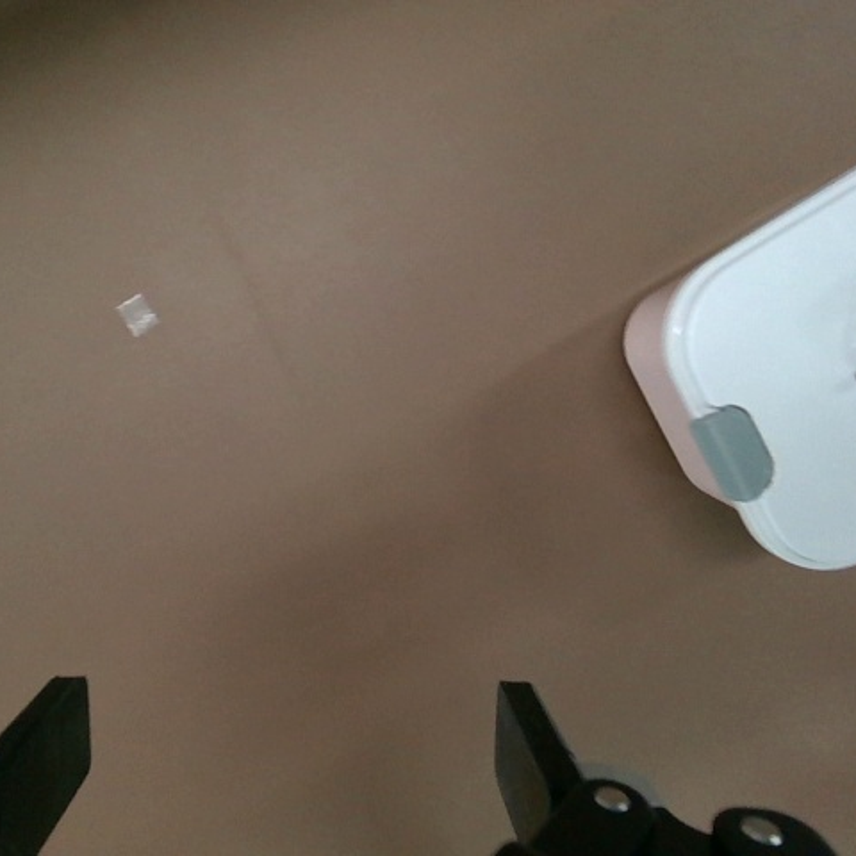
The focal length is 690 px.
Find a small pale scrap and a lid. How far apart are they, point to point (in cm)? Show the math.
Small pale scrap: at (132, 311), depth ≈ 58.0 cm
Lid: at (787, 325), depth ≈ 44.8 cm
Difference in the image plane ≈ 46.8 cm
Depth difference = 58.0 − 44.8 = 13.2 cm
Distance = √(difference in the image plane² + depth difference²) = √(46.8² + 13.2²) = 48.6 cm
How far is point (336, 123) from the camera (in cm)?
56.7
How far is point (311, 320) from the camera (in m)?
0.59
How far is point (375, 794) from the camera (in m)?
0.65
